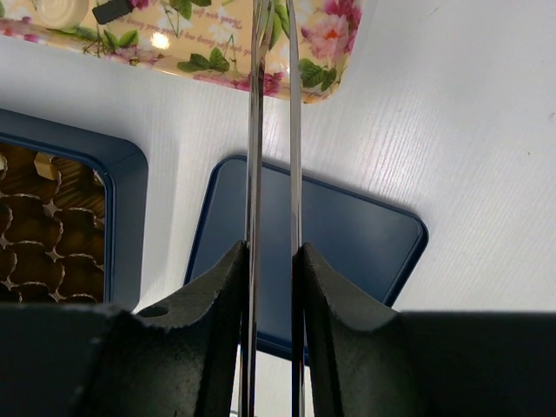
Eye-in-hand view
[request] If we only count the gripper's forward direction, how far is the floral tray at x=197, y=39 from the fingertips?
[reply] 164 millimetres
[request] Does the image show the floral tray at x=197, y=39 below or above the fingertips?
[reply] above
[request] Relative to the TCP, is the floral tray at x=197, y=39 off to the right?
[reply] no
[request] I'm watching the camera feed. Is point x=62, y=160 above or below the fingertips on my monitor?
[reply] above
